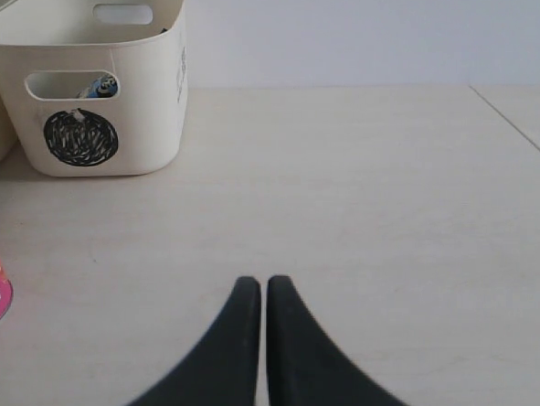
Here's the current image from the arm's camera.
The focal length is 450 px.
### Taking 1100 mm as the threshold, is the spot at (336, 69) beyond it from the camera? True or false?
false

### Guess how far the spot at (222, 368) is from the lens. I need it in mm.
75

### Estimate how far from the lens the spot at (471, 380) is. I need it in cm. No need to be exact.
29

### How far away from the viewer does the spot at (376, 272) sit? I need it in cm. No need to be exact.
37

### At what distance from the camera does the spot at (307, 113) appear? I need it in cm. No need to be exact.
60

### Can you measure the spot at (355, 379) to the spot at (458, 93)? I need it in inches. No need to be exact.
26

